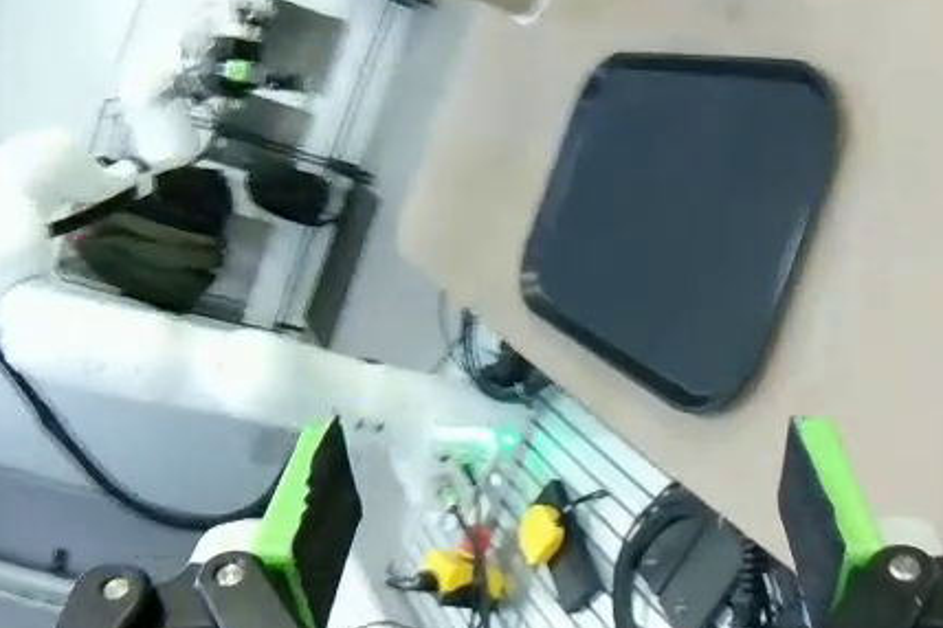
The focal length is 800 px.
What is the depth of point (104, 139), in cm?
375.7
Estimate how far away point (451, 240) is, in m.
0.985
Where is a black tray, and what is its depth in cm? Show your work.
Pixel: (697, 161)
Endpoints: (620, 369), (734, 58)
Apparent size = sqrt((734 - 620)^2 + (369 - 58)^2) = 331 px
Real size: about 26.2 cm
Distance from the camera = focal length * real size / apparent size = 800 * 26.2 / 331 = 63.3 cm
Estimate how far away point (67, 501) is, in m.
4.096
